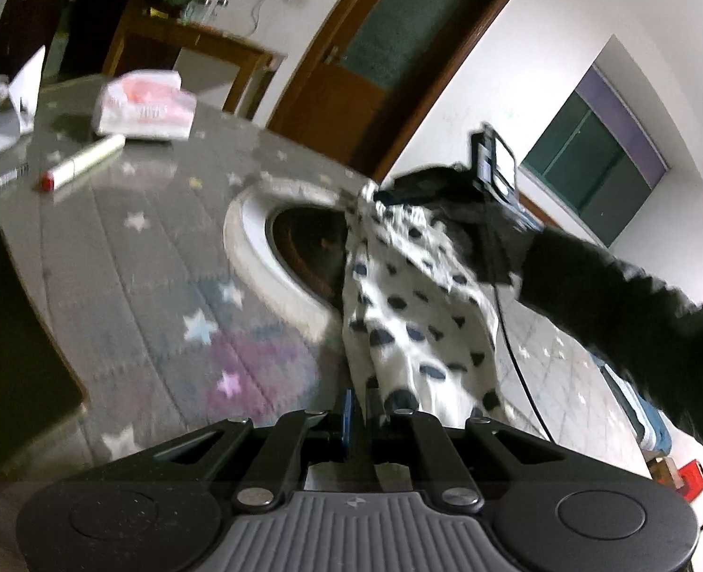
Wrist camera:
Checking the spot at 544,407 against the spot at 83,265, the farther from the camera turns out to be the spot at 544,407.
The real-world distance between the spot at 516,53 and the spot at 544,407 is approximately 2.4 metres.
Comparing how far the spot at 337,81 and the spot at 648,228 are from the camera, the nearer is the spot at 337,81.
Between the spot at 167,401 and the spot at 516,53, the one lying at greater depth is the spot at 516,53.
